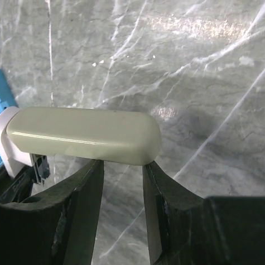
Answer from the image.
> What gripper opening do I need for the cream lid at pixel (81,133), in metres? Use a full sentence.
A grasp on the cream lid at pixel (81,133) requires a jaw opening of about 0.031 m.
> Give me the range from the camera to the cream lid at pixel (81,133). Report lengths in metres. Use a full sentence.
The depth of the cream lid at pixel (81,133) is 0.130 m.
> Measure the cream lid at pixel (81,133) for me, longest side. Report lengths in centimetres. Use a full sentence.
End to end, the cream lid at pixel (81,133) spans about 10.2 cm.
